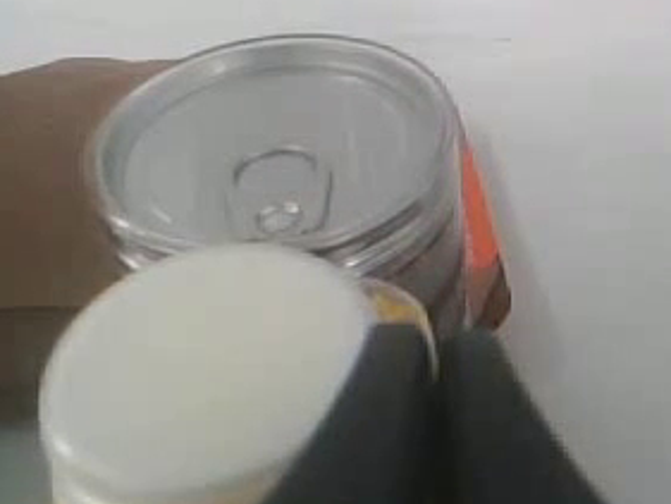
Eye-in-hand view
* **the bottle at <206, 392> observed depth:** 12.4 centimeters
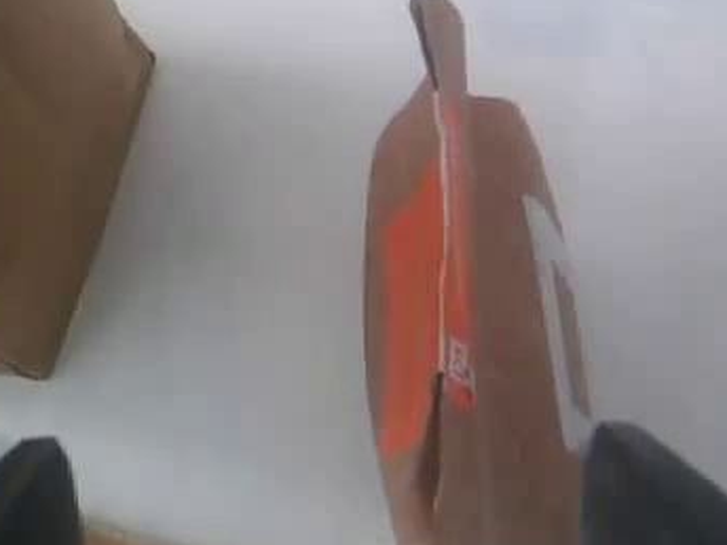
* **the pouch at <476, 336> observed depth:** 21.3 centimeters
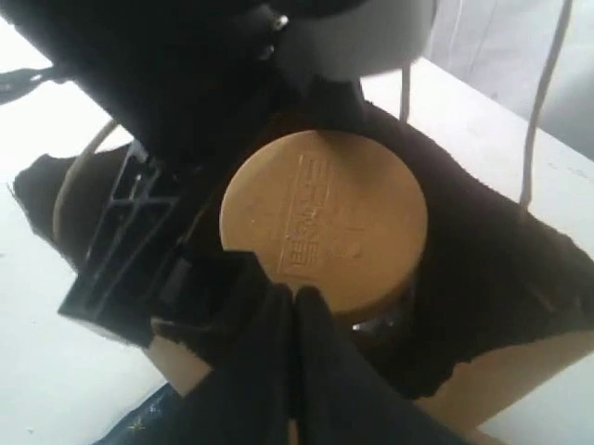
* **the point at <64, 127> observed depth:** 61.3 centimeters
